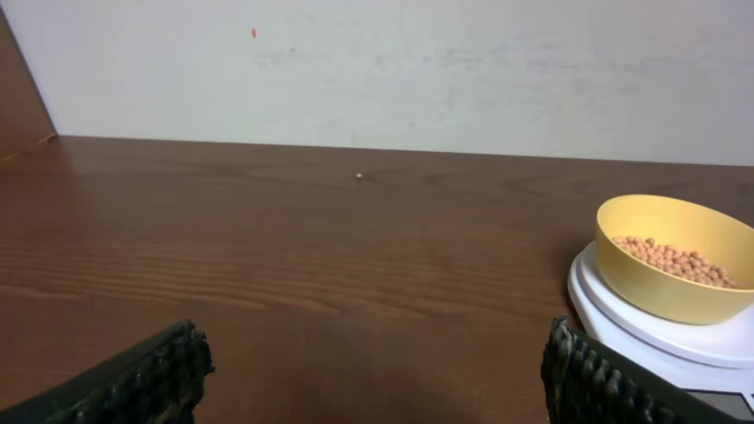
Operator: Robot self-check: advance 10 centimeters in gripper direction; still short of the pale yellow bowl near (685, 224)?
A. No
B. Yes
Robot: B
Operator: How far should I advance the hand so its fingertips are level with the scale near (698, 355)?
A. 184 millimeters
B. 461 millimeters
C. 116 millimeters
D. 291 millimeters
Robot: C
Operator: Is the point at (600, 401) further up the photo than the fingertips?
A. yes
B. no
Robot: B
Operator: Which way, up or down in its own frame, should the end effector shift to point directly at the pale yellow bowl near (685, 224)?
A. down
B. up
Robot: A
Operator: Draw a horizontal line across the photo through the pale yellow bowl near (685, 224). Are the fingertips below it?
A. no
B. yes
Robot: B
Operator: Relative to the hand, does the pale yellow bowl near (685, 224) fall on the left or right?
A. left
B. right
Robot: B
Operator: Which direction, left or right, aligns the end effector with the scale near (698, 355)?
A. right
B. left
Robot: A
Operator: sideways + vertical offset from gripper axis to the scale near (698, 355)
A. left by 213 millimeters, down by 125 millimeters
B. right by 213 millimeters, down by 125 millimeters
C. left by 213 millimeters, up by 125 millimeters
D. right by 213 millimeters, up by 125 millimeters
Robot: B
